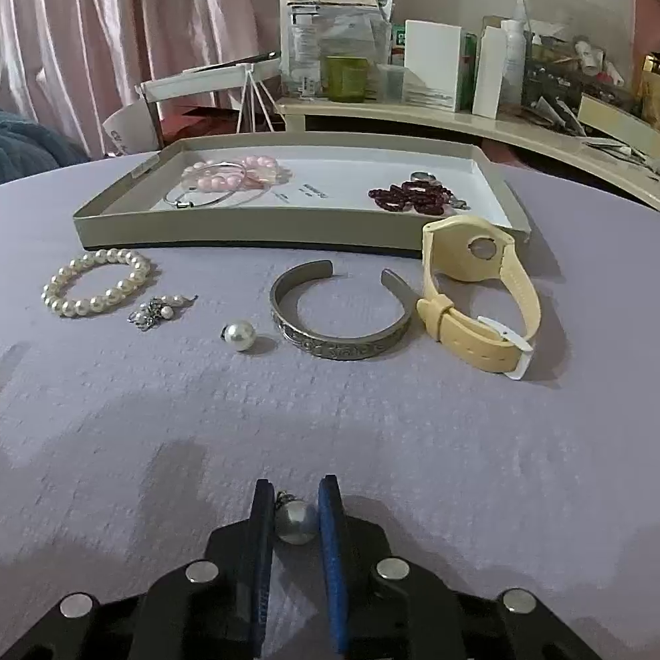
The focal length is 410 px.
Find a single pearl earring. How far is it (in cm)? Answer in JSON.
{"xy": [296, 523], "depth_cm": 11.7}
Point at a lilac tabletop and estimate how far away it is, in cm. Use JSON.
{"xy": [432, 422], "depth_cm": 14.7}
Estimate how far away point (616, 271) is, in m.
0.218
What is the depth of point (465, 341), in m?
0.158
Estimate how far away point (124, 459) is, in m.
0.144
